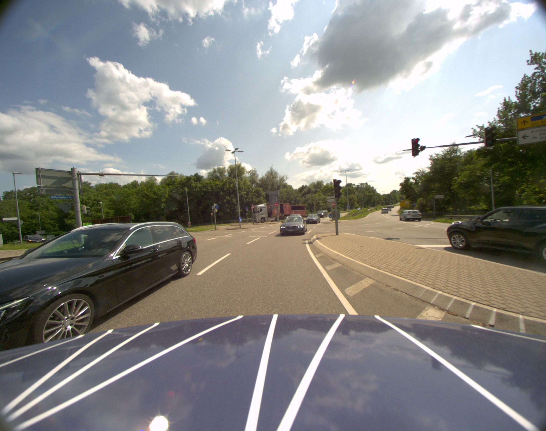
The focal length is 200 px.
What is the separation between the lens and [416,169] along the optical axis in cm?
3335

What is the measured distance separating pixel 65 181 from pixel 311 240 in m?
17.4

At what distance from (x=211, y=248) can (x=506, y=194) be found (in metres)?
28.0

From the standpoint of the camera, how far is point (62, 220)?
2444 inches

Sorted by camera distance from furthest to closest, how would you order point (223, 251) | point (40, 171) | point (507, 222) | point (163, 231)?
point (40, 171), point (223, 251), point (507, 222), point (163, 231)

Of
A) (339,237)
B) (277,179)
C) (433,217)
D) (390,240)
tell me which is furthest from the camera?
(277,179)

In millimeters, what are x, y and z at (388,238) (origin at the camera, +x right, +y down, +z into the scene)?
(6894, 1349, 11629)

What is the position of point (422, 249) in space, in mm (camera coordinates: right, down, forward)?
(6227, 1439, 8137)

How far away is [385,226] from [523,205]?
1166 centimetres

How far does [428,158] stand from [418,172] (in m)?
2.65

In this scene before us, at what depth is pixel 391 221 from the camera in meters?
26.7

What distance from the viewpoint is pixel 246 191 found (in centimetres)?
5279

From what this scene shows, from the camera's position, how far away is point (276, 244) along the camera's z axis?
11.3m

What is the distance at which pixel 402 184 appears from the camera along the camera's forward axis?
48018 millimetres

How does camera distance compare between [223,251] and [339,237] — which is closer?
[223,251]

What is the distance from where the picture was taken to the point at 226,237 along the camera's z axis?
632 inches

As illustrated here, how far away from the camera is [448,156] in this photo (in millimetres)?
29565

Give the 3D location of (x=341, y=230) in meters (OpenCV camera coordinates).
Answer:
(6.27, 1.37, 17.93)

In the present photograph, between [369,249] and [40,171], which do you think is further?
[40,171]

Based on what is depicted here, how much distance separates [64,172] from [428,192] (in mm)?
44541

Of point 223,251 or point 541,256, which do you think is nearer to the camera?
point 541,256

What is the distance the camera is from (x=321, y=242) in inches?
405

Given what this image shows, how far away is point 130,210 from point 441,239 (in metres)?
59.0
